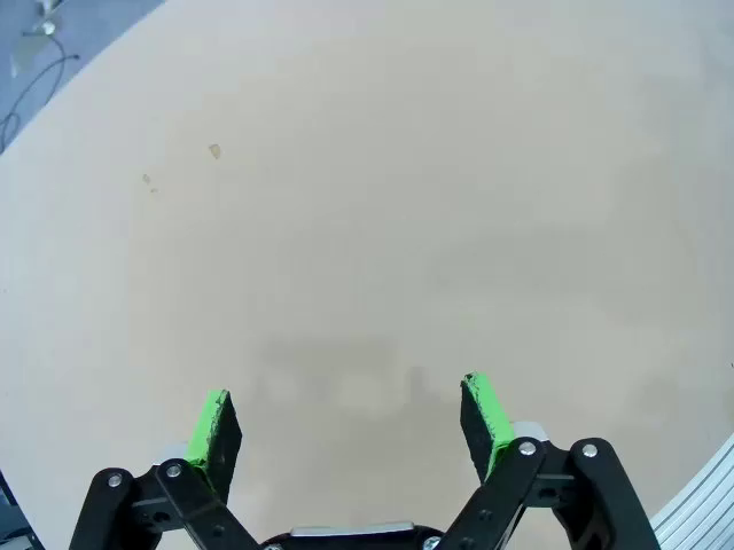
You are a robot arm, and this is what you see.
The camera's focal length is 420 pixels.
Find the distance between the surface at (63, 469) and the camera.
approx. 261 mm
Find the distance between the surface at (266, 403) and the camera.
approx. 254 mm
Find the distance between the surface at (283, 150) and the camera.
approx. 270 mm
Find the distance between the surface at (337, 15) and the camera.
approx. 280 mm
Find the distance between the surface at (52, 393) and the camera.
approx. 268 mm
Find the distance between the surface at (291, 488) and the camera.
approx. 246 mm
